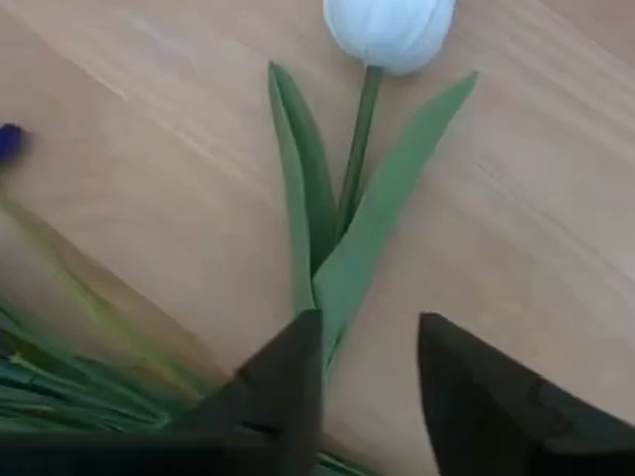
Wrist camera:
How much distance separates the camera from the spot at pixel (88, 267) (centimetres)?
Around 16.4 cm.
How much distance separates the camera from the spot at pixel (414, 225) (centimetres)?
Around 15.2 cm.
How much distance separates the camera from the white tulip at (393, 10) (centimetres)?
Around 12.5 cm.
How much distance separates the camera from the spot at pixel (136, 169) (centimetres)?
Around 16.0 cm.
